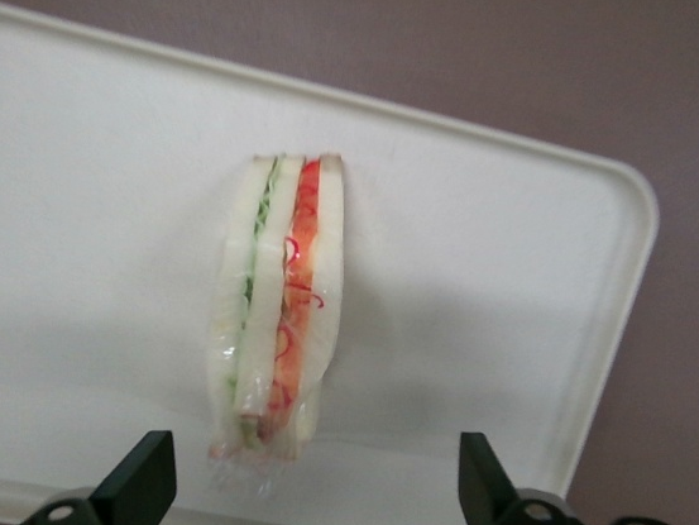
(1) camera to the point at (291,478) distance pls
1: 0.46 m
2: 0.28 m
Solution: 2
(2) Find the real distance, not the image one, between the point at (685,200) and the point at (212,168).
1: 0.09 m
2: 0.26 m
3: 0.16 m
4: 0.43 m
Solution: 2
(3) Would you say the point at (244,203) or the point at (685,200) is farther from the camera?
1: the point at (685,200)
2: the point at (244,203)
Solution: 1
